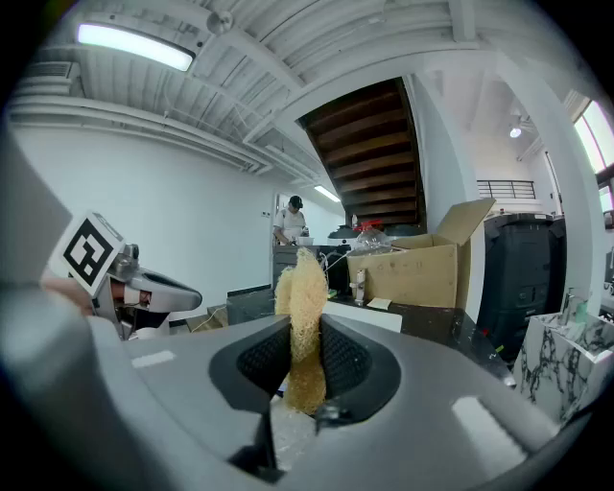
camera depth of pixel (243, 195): 243 cm
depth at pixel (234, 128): 173 cm
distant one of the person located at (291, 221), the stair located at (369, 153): The person
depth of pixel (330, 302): 74 cm
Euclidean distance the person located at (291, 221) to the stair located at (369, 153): 148 cm
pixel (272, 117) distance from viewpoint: 134 cm
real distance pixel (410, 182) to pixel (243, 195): 272 cm
